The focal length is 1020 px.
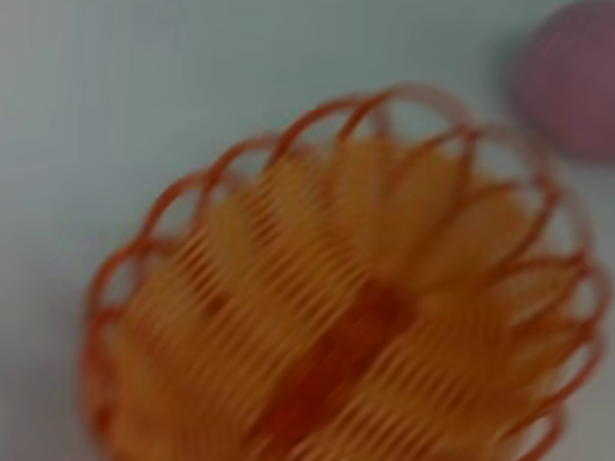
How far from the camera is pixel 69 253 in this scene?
32.7cm

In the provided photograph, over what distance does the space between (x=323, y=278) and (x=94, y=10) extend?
155 millimetres

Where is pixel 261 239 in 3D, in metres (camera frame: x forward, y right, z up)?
(0.325, -0.015, -0.003)

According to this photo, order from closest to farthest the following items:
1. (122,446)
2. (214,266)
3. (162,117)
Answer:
(122,446) < (214,266) < (162,117)

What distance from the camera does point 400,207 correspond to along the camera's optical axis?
347 mm

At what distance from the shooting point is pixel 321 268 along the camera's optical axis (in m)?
0.33

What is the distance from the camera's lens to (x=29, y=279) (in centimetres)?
31.8

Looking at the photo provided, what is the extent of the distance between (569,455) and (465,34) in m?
0.20

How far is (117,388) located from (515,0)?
28.1cm

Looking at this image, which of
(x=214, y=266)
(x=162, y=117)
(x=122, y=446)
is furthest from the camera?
(x=162, y=117)

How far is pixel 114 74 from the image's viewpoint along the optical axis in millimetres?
383

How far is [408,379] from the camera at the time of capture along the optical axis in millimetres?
313

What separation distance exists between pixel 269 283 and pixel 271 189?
30mm

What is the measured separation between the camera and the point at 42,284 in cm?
31.7

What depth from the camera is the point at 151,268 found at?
29.3 centimetres

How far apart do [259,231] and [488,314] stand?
0.08 m

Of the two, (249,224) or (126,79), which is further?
(126,79)

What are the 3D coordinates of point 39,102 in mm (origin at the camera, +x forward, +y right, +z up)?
(365, -98, 47)

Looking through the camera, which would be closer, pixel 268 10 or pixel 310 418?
pixel 310 418

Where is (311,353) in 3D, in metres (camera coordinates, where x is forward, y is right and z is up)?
(0.311, 0.001, -0.037)

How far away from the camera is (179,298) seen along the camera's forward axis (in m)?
0.30

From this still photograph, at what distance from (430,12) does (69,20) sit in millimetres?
157

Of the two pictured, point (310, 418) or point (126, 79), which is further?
point (126, 79)
